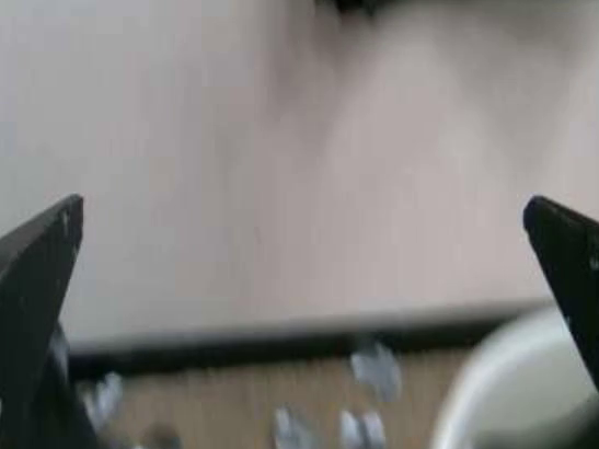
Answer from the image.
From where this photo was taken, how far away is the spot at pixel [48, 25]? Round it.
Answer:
Looks like 0.49 m.
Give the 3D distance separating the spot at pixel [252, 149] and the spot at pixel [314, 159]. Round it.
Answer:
0.07 m
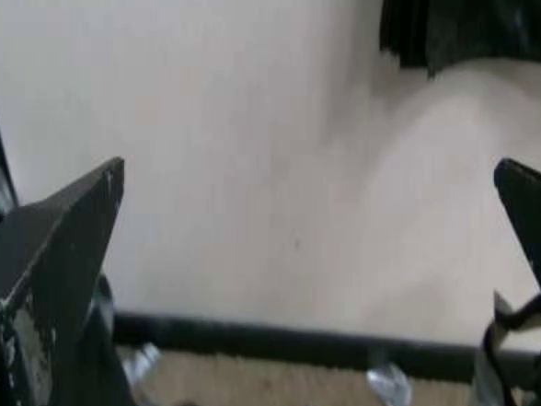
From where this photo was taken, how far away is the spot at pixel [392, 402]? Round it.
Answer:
Looks like 0.63 m.
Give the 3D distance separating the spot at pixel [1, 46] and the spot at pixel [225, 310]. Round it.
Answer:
0.37 m
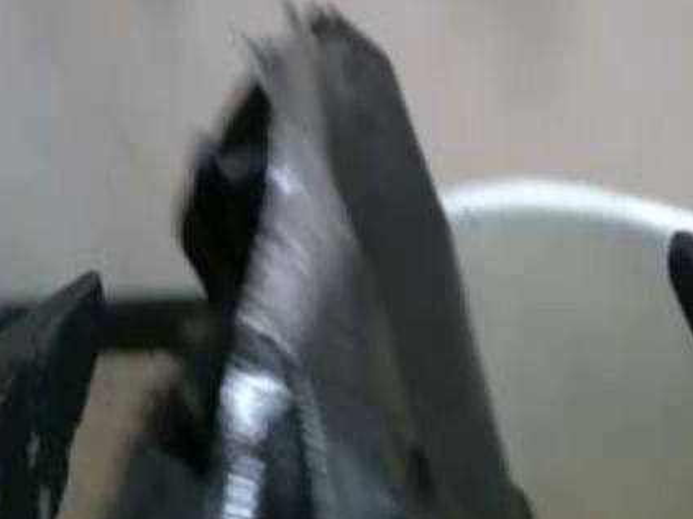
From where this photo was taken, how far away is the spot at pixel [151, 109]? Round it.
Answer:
Looks like 0.58 m.
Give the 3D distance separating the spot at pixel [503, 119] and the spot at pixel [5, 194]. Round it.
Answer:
0.41 m
